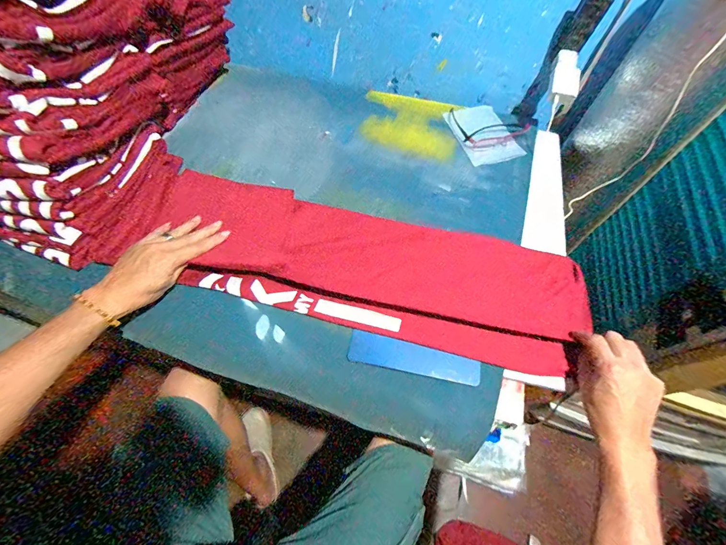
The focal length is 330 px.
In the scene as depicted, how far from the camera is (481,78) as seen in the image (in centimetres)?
76.3

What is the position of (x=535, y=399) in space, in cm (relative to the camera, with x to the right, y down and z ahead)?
(47.6, 34.9, 91.8)

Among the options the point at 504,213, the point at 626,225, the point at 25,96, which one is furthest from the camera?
the point at 626,225

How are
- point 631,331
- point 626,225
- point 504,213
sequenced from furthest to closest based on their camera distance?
1. point 626,225
2. point 631,331
3. point 504,213

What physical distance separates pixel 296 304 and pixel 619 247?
0.766 m

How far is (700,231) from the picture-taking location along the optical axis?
0.601 metres

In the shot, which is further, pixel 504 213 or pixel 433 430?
pixel 504 213

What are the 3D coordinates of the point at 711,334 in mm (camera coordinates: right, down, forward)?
(540, 95, 517)

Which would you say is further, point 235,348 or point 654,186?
point 654,186

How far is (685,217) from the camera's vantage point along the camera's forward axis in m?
0.638

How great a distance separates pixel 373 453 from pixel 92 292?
1.638 feet

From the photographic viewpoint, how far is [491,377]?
0.463m

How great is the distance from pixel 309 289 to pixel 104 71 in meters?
0.426

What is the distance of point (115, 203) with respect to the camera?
54.0cm

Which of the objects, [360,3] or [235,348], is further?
[360,3]

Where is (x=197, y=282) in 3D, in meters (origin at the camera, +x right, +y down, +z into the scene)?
(-0.262, 0.016, 0.527)

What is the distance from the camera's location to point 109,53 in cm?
47.8

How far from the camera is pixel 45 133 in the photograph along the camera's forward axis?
422 millimetres

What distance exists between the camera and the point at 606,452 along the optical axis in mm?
389

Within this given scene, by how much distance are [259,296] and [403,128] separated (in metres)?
0.474

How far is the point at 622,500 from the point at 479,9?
2.741 ft

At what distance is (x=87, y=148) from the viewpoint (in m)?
0.481

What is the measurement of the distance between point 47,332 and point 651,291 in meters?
0.990
